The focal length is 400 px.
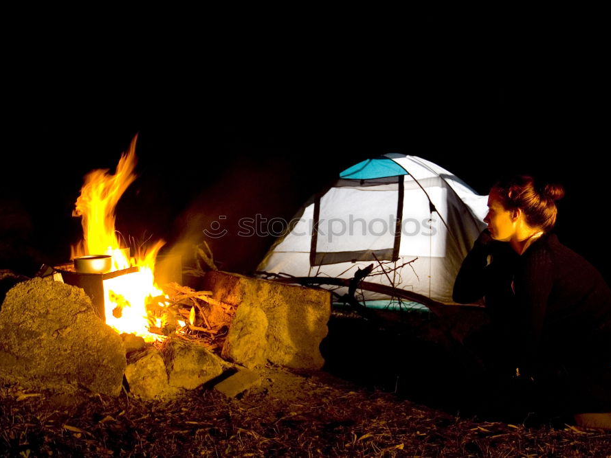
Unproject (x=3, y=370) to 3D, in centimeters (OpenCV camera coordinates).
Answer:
(-197, 93, 269)

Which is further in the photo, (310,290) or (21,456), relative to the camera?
(310,290)

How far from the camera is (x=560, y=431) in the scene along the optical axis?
2426mm

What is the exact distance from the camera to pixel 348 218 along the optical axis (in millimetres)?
5863

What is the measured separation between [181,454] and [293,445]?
62cm

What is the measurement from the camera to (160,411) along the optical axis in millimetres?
2672

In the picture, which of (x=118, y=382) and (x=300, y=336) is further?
(x=300, y=336)

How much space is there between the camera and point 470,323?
12.6ft

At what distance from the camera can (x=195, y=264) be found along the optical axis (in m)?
5.67

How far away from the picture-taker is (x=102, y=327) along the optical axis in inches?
111

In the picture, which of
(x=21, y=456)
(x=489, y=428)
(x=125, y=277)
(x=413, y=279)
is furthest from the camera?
(x=413, y=279)

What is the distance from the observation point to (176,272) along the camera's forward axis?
4.19 m

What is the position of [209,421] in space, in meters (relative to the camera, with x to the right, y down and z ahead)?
(-0.61, 1.23, 2.57)

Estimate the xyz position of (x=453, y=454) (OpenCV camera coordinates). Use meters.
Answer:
(0.86, 1.31, 2.27)

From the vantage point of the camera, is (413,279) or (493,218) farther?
(413,279)

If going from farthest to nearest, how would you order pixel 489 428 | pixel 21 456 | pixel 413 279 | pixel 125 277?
pixel 413 279 > pixel 125 277 > pixel 489 428 > pixel 21 456

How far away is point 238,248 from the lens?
26.9ft

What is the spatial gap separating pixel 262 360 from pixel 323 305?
0.72 m

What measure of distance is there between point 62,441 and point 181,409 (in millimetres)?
693

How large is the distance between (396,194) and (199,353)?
12.2 feet

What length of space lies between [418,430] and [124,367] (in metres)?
2.03

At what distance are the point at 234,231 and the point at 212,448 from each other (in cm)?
649

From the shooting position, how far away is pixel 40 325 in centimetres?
272
